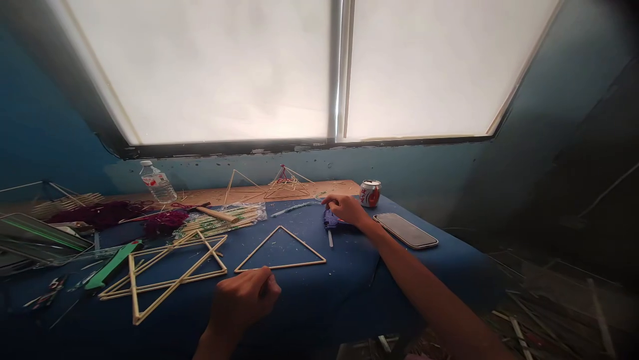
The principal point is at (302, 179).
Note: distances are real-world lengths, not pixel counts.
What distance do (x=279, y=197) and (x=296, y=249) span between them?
1.000 ft

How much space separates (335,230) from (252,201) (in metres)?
0.357

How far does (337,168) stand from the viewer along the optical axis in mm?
886

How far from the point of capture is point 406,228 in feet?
1.332

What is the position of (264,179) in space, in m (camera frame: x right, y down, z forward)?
(-0.212, -0.002, 0.872)

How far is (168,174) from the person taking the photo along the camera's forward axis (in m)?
0.791

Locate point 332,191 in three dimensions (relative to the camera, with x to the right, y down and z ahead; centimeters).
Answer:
(12.8, 6.7, 70.4)

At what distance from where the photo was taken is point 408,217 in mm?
463

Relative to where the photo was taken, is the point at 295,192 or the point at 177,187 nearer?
the point at 295,192

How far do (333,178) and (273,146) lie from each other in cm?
41.3

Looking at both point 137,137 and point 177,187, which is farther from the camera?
point 177,187

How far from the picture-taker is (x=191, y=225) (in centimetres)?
45.7

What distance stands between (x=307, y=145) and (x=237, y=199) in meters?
0.470

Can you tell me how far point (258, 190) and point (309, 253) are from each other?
513 millimetres

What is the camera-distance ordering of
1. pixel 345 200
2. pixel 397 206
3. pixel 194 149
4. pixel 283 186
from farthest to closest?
pixel 194 149 → pixel 283 186 → pixel 397 206 → pixel 345 200

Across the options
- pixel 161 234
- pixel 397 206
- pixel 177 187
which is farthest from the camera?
pixel 177 187

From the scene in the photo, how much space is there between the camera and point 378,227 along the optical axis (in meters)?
0.334

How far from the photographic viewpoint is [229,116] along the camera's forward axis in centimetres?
68.3

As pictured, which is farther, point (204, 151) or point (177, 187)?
point (177, 187)

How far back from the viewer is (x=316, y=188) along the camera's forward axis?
0.743 m

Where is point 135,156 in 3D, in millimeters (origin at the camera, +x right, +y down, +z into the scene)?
(-765, -144, 722)

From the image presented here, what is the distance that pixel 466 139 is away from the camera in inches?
35.52

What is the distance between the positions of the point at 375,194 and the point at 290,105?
595mm
